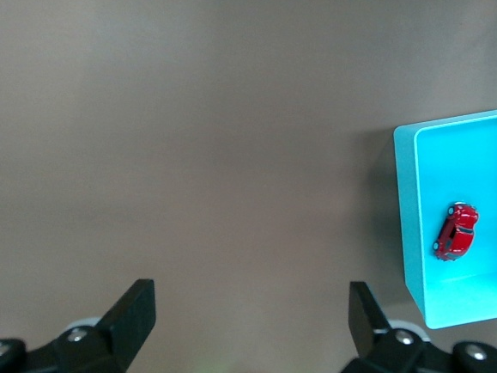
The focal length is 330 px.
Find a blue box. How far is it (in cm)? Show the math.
Pixel: (485, 160)
Endpoints: (470, 114), (487, 319)
Size in the image = √((487 - 470)² + (319 - 114)²) = 206 px
Actual size ≈ 31.4 cm
Depth = focal length × actual size / size in the image = 330 × 31.4 / 206 = 50.3 cm
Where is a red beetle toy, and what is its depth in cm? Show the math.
Pixel: (455, 240)
Endpoints: (445, 260), (469, 205)
Size in the image = √((469 - 445)² + (260 - 205)²) = 60 px
Actual size ≈ 10.1 cm
Depth = focal length × actual size / size in the image = 330 × 10.1 / 60 = 55.5 cm
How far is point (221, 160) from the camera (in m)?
0.547
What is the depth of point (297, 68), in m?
0.520
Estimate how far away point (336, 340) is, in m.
0.629
